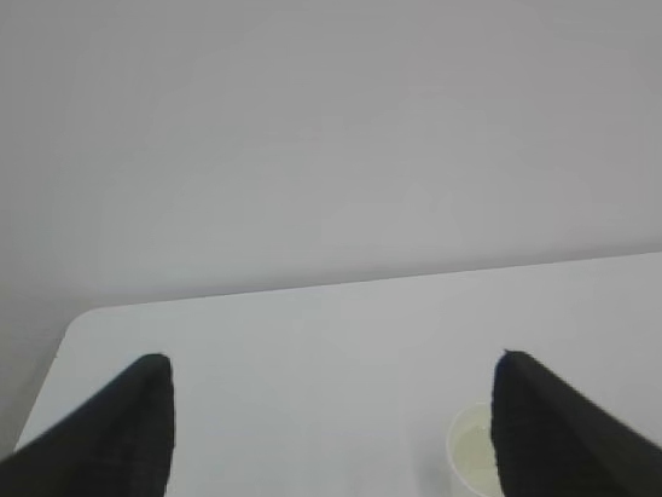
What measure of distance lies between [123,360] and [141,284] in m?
0.11

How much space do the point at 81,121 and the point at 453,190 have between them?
1.244 ft

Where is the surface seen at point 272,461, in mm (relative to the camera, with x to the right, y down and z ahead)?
(-49, 177, 497)

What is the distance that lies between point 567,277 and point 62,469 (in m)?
0.65

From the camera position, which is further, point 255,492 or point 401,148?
point 401,148

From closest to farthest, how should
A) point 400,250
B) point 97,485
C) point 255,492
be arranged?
point 97,485 < point 255,492 < point 400,250

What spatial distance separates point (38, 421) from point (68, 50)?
339 millimetres

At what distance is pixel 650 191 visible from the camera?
650 mm

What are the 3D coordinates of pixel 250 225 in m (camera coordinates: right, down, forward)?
(-0.088, -0.025, 0.649)

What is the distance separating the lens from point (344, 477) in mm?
480

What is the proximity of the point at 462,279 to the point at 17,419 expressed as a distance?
60.8 cm

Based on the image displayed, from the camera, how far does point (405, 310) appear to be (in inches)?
24.97

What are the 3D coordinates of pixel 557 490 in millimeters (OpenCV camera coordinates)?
(33, 36, 90)

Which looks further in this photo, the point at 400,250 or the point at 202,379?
the point at 400,250

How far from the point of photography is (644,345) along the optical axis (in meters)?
0.57

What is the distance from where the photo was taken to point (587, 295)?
2.064 feet

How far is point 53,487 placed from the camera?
0.238ft

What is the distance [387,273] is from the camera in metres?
0.70

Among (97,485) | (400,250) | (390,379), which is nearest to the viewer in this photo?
(97,485)

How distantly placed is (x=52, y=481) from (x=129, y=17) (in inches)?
19.96

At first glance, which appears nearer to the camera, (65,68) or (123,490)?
(123,490)

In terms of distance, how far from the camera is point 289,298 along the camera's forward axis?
2.192 feet

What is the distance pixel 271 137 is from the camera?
23.02 inches
